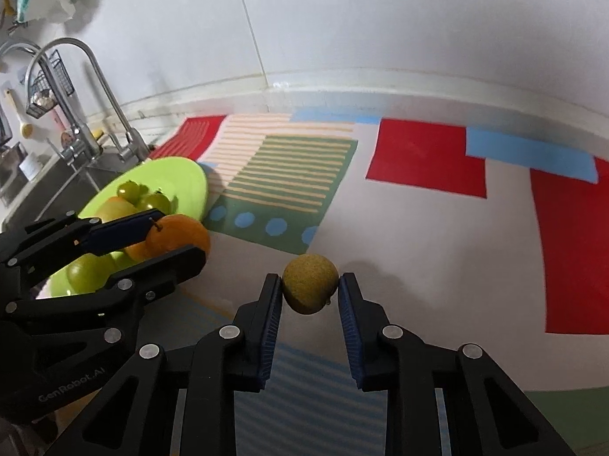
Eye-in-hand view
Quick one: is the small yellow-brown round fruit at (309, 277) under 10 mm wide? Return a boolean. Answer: False
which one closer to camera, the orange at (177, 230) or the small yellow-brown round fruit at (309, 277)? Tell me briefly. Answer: The small yellow-brown round fruit, it seems.
